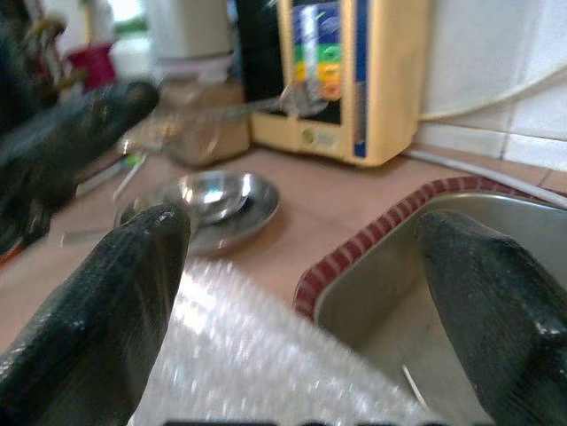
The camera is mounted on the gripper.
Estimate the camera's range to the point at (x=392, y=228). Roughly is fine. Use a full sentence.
Along the camera's viewing axis, the point at (x=392, y=228) is 36 cm out.
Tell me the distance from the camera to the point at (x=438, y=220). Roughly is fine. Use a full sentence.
From where the picture was taken, the point at (x=438, y=220) is about 9 cm away.
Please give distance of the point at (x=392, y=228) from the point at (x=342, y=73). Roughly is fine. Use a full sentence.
A string stretched from the point at (x=392, y=228) to the point at (x=342, y=73) would measure 18 cm.
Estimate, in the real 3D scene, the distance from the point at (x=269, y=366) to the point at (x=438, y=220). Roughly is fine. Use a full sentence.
The 3D distance between the point at (x=269, y=366) and the point at (x=438, y=220) comes to 13 cm.
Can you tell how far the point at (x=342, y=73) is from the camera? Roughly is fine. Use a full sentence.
The camera sees the point at (x=342, y=73) at a depth of 40 cm.
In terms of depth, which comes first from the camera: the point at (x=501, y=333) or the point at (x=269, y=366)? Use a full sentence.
Looking at the point at (x=501, y=333) and the point at (x=269, y=366), what sits nearer the lens is the point at (x=501, y=333).
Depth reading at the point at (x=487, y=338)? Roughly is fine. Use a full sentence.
In this image, the depth of the point at (x=487, y=338) is roughly 7 cm.
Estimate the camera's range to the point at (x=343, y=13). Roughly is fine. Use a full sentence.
Looking through the camera, the point at (x=343, y=13) is about 37 cm away.
